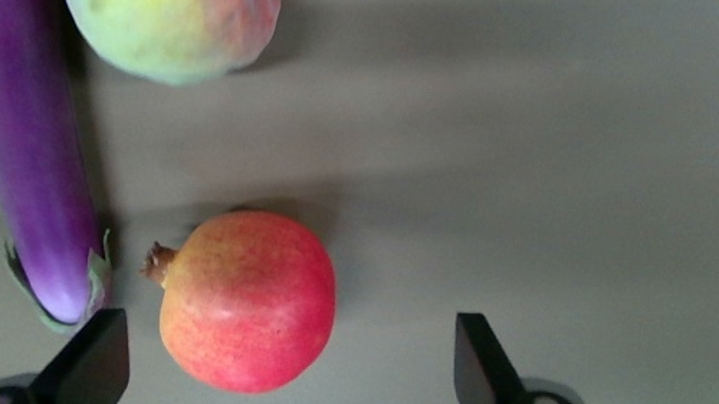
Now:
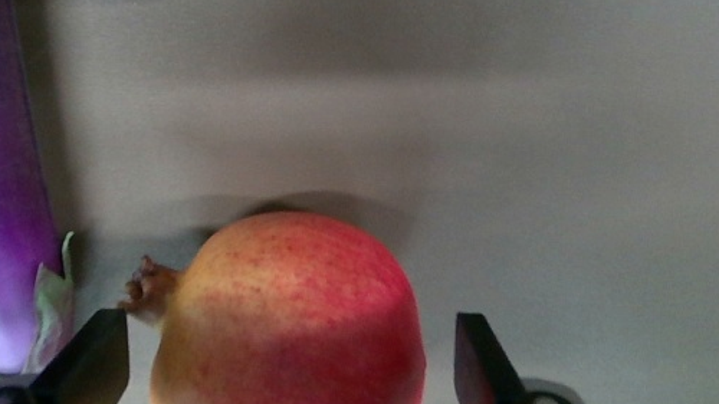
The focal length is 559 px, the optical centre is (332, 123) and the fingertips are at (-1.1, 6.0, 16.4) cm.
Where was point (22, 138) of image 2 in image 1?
[78, 170]
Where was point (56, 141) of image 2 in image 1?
[98, 170]
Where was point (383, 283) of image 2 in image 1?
[300, 252]
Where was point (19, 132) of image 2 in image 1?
[76, 167]
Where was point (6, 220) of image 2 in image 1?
[70, 221]
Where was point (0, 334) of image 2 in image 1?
[67, 295]
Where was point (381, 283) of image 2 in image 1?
[299, 252]
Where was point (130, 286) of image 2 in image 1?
[146, 260]
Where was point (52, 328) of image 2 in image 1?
[98, 292]
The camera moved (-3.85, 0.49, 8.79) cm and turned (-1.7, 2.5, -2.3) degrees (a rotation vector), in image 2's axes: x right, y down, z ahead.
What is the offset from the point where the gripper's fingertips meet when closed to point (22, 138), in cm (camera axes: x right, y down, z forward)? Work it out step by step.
Match in image 1: (78, 170)
Lens distortion: small
With the camera's turn undone = (78, 170) rotated by (1.7, -2.5, 2.3) degrees = (47, 143)
Shift in x = 47 - 22 = 25 px
Pixels from centre = 47 - 332 = -285 px
Depth = (focal length * move right - pixels from centre * move ahead) / shift = (559 * (-3.85) - (-285) * 8.79) / 25 = (-2152.15 - (-2505.15)) / 25 = 353 / 25 = 14.1 cm
Right of the camera = (x - centre x) * depth / focal length = (22 - 332) * 14.1 / 559 = -7.8 cm
Down from the camera = (y - centre y) * depth / focal length = (138 - 123) * 14.1 / 559 = 0.4 cm
Offset = (right, down, depth) - fingertips = (-7.8, 0.4, 14.1) - (-1.1, 6.0, 16.4) = (-6.7, -5.6, -2.3) cm
Would closing now pinch that exact spot? no
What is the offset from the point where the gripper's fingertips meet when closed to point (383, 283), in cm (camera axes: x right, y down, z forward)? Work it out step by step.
Match in image 1: (300, 252)
Lens distortion: small
With the camera's turn undone = (300, 252) rotated by (1.7, -2.5, 2.3) degrees = (271, 233)
Shift in x = 271 - 383 = -112 px
Pixels from centre = 271 - 332 = -61 px
Depth = (focal length * move right - pixels from centre * move ahead) / shift = (559 * (-3.85) - (-61) * 8.79) / (-112) = (-2152.15 - (-536.19)) / (-112) = -1615.96 / (-112) = 14.4 cm
Right of the camera = (x - centre x) * depth / focal length = (383 - 332) * 14.4 / 559 = 1.3 cm
Down from the camera = (y - centre y) * depth / focal length = (283 - 123) * 14.4 / 559 = 4.1 cm
Offset = (right, down, depth) - fingertips = (1.3, 4.1, 14.4) - (-1.1, 6.0, 16.4) = (2.4, -1.9, -2.0) cm
Would closing now pinch that exact spot? no
